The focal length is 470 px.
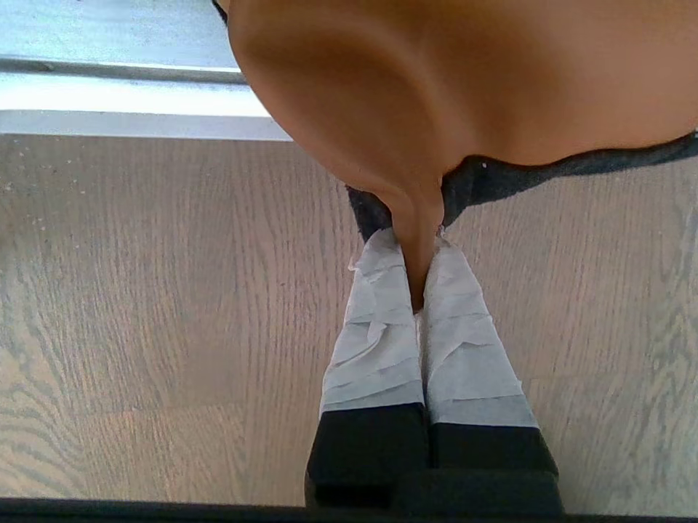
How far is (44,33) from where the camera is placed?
23.1 cm

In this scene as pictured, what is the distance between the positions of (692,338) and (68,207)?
560mm

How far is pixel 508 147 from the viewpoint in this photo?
0.542ft

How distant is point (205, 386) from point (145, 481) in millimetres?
108

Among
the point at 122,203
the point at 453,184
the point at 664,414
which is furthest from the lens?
the point at 664,414

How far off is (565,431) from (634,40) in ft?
1.380

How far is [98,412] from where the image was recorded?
1.239 ft

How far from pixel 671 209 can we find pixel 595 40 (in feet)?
1.066

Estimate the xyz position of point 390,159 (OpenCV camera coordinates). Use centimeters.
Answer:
(1.3, -3.1, 14.1)

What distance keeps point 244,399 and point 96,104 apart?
0.251 meters

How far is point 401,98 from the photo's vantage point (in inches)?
5.84

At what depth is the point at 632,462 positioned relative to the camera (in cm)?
49.8

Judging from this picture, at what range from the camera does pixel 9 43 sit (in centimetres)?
23.0

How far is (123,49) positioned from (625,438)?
0.559 metres

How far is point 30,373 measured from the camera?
1.173 ft

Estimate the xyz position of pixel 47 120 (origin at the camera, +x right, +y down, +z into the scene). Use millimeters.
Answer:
(-157, -74, 250)

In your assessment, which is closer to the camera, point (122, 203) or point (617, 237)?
point (122, 203)

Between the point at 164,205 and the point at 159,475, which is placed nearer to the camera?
the point at 164,205

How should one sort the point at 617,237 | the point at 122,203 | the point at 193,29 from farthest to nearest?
the point at 617,237
the point at 122,203
the point at 193,29

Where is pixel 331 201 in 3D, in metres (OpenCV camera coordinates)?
(-0.012, -0.045, 0.353)

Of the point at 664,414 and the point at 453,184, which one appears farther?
the point at 664,414

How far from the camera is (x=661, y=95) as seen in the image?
0.163 metres

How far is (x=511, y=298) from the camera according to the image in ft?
1.329
